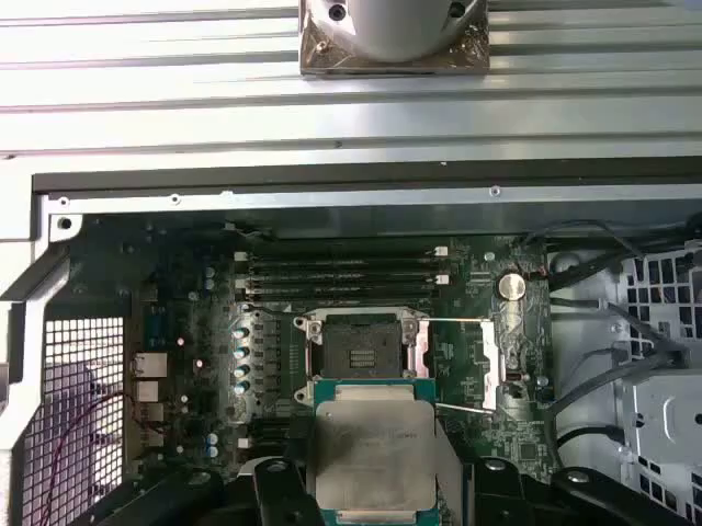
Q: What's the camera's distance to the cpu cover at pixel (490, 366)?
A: 31.5 cm from the camera.
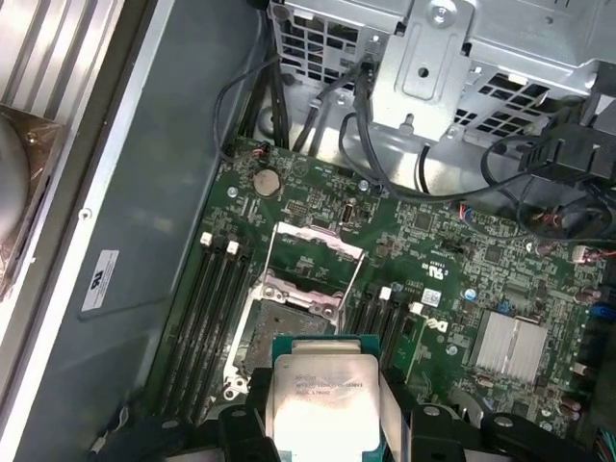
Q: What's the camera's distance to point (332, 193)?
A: 29.4 cm from the camera.
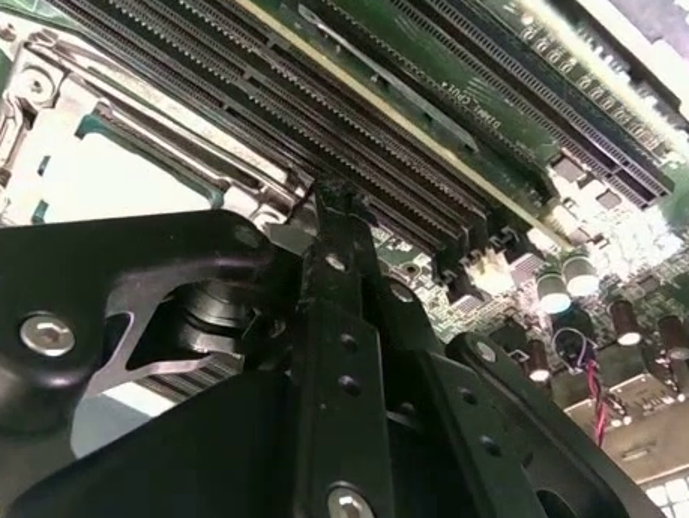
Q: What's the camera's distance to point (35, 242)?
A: 7.9 cm from the camera.
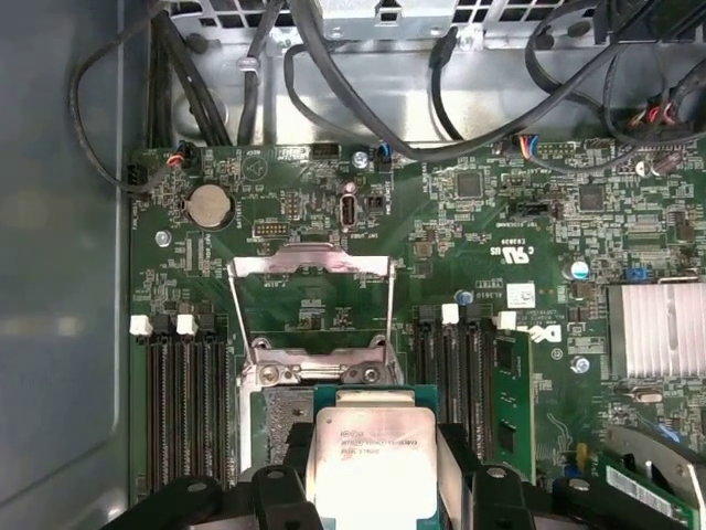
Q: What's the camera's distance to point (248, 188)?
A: 20.9 cm from the camera.
